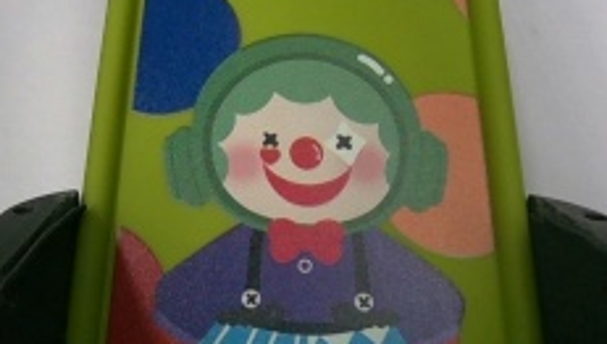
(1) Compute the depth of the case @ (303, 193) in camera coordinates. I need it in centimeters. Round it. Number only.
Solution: 9
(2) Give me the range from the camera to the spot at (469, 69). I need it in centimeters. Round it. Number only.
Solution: 10
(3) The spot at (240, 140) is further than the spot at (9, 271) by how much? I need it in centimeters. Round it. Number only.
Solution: 3
